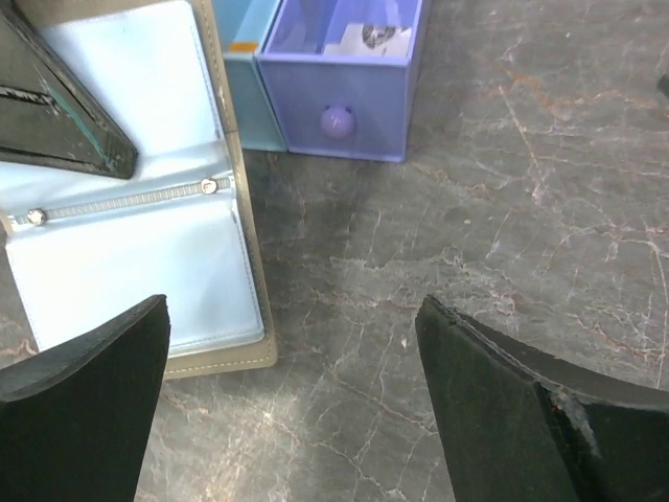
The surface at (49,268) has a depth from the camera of 173 mm.
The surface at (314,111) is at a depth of 249 mm.
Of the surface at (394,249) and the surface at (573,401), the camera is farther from the surface at (394,249).
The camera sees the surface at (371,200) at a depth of 266 mm.
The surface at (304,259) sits 256 mm from the camera.
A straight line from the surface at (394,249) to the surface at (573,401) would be 183 mm long.
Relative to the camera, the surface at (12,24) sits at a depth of 142 mm.
